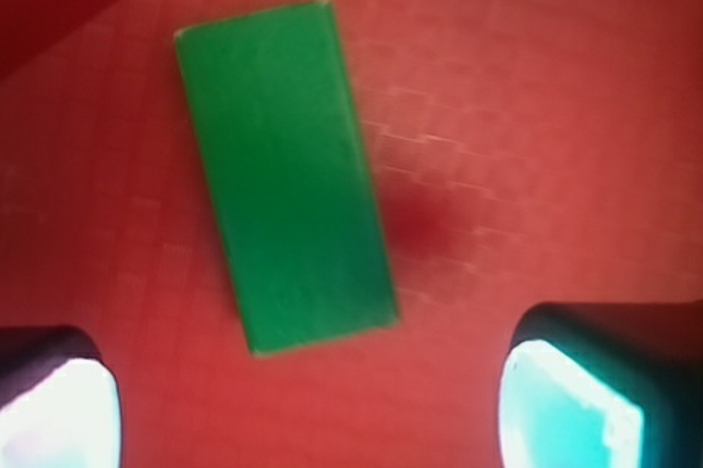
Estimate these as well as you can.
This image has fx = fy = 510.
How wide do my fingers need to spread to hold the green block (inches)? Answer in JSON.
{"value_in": 1}

